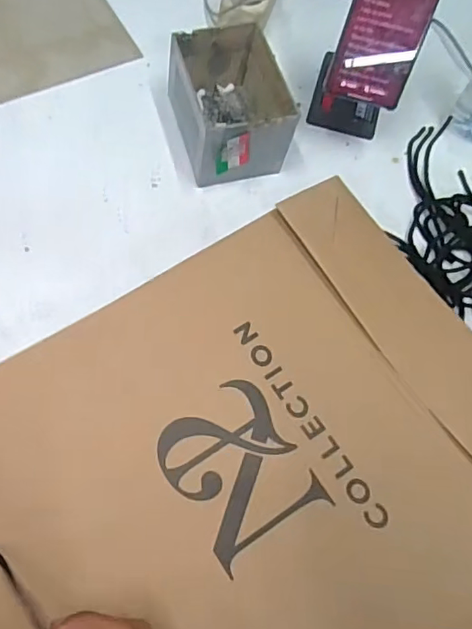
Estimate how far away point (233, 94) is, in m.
0.52
